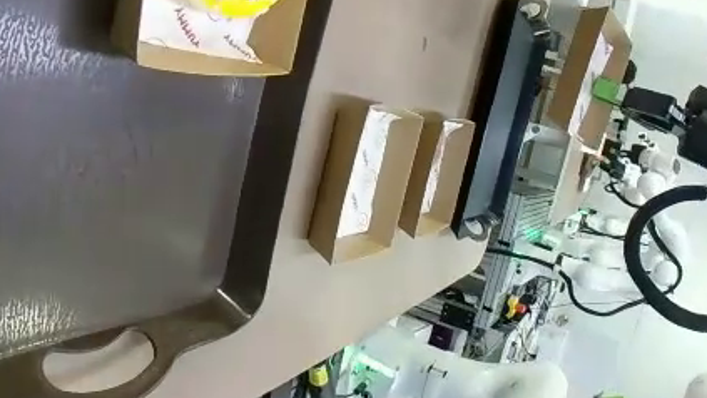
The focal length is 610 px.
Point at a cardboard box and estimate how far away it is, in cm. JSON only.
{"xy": [415, 221], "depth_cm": 69.2}
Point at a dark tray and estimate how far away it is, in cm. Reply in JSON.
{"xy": [92, 196], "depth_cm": 28.2}
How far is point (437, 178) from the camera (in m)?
0.757
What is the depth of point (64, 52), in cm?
23.8
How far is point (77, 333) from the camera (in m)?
0.294
